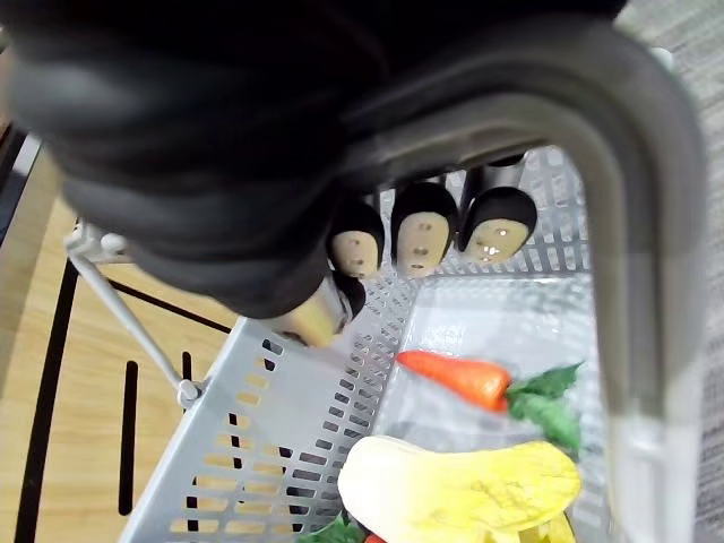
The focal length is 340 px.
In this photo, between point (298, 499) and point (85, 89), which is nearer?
point (85, 89)

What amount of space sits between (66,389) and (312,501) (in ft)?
1.14

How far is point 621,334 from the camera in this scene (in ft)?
0.20

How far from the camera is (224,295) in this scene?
0.243 ft

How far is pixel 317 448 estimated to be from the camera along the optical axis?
0.31 meters

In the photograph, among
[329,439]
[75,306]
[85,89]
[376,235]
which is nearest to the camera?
[85,89]

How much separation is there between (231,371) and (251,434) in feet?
0.17

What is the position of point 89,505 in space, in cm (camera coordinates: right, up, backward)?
(-28.9, -24.3, -37.0)

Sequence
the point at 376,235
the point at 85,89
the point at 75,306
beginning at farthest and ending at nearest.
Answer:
the point at 75,306
the point at 376,235
the point at 85,89

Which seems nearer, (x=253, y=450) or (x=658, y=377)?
(x=658, y=377)

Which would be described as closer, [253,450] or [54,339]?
[253,450]

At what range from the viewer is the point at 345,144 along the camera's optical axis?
2.45 inches

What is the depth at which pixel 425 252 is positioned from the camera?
3.87 inches

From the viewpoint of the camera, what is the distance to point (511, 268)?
0.33m

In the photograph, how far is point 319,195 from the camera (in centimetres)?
6.4

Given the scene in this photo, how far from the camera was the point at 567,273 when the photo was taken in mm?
305

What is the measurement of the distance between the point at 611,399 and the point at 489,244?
4.8 centimetres

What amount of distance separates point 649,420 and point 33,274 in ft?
2.03

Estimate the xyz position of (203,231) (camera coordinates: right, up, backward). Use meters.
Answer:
(-0.025, 0.009, -0.057)

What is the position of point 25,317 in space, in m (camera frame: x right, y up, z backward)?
(-0.401, -0.041, -0.414)

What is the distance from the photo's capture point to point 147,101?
1.70 inches

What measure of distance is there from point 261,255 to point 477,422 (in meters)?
0.29

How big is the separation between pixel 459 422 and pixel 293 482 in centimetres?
15.3
